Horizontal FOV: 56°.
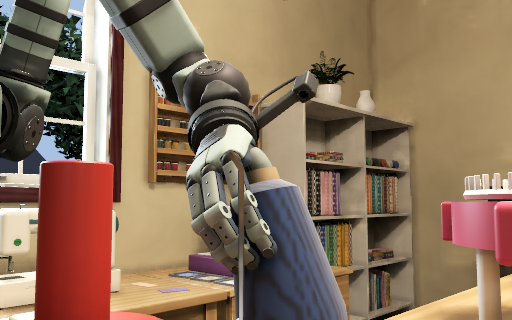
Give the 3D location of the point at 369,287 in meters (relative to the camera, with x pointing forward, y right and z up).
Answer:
(3.028, 0.717, -0.806)

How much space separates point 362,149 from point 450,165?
711mm

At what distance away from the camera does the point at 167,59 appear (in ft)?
1.67

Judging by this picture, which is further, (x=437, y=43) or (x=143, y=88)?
(x=437, y=43)

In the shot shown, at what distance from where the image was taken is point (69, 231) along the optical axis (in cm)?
22.9

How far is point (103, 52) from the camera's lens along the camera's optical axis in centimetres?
207.9

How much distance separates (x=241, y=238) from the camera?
28.9 centimetres

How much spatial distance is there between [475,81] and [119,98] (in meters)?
2.31

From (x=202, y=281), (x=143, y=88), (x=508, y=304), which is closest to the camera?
(x=508, y=304)

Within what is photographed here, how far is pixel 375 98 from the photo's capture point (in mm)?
3644

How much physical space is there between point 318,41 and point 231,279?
1900mm

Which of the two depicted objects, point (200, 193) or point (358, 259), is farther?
point (358, 259)

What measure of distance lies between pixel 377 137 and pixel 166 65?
320.5 centimetres

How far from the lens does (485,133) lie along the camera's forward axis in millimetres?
3078

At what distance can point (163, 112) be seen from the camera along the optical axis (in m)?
2.22

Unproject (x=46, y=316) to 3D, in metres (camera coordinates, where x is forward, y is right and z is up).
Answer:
(0.226, -0.099, -0.074)

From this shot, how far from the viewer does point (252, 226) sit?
32.0cm

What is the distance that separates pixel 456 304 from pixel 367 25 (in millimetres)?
3267

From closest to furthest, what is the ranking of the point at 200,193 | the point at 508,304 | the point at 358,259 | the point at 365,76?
the point at 200,193
the point at 508,304
the point at 358,259
the point at 365,76

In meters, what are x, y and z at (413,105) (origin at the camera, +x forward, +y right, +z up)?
(3.429, 1.127, 0.390)

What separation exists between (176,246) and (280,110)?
74.45 inches

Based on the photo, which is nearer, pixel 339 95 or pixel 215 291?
pixel 215 291

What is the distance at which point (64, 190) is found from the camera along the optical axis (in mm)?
230
